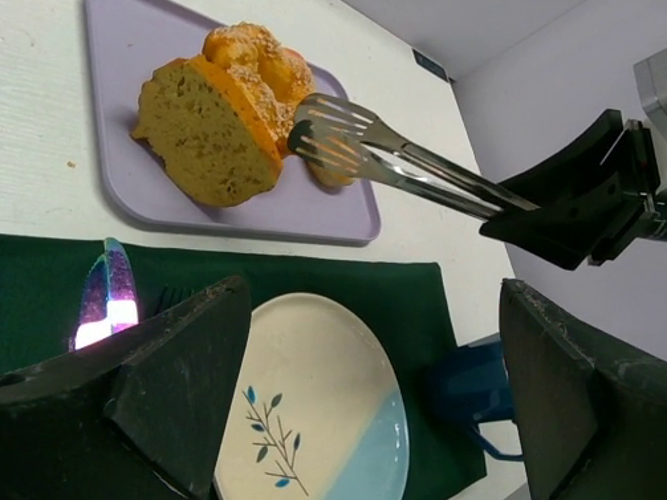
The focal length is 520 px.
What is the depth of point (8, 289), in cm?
28.5
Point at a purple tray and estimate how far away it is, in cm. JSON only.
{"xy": [139, 31], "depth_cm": 44.1}
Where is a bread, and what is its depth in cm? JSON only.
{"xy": [202, 124], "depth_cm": 37.9}
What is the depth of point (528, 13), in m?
0.90
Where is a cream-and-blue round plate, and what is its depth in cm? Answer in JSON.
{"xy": [313, 459], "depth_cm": 39.9}
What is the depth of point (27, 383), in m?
0.07
